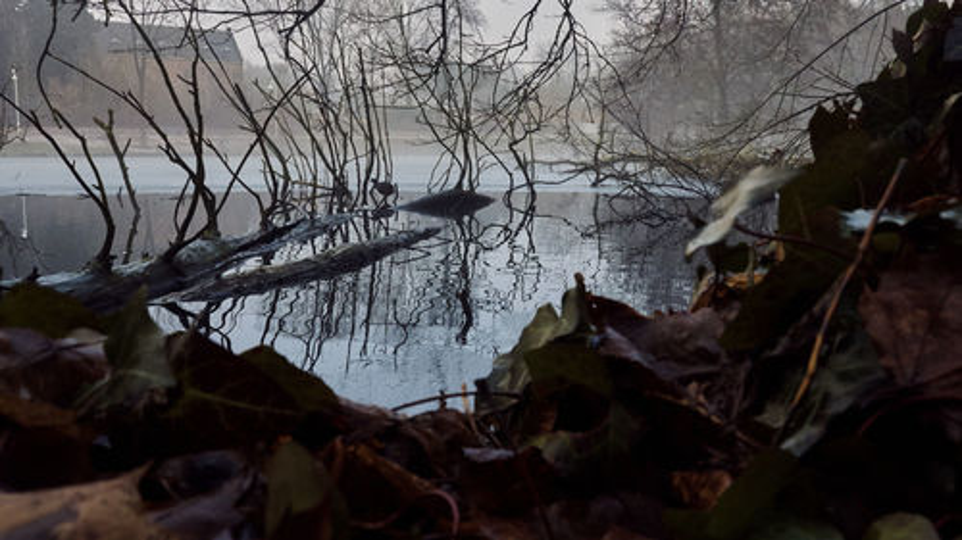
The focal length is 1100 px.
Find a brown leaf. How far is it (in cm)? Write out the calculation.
Location: (660, 339)
Endpoints: (593, 321), (724, 352)
Span in pixels = sqrt((724 - 593)**2 + (352 - 321)**2) = 135 px
True span ~ 7.8 cm
Depth = focal length * true span / span in pixels = 1100 * 7.8 / 135 = 63.6 cm
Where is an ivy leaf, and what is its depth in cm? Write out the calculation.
Location: (131, 358)
Endpoints: (118, 404), (145, 291)
Span in pixels = sqrt((145 - 118)**2 + (404 - 291)**2) = 116 px
True span ~ 5.6 cm
Depth = focal length * true span / span in pixels = 1100 * 5.6 / 116 = 53.1 cm
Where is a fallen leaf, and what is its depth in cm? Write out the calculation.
Location: (301, 496)
Endpoints: (279, 448), (320, 537)
Span in pixels = sqrt((320 - 279)**2 + (537 - 448)**2) = 98 px
True span ~ 4.0 cm
Depth = focal length * true span / span in pixels = 1100 * 4.0 / 98 = 44.9 cm
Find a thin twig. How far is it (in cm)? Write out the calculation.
Location: (845, 283)
Endpoints: (789, 410), (903, 158)
Span in pixels = sqrt((903 - 789)**2 + (410 - 158)**2) = 277 px
True span ~ 13.6 cm
Depth = focal length * true span / span in pixels = 1100 * 13.6 / 277 = 54.0 cm
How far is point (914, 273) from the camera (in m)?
0.560
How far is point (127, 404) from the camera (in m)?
0.528
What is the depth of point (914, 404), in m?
0.534
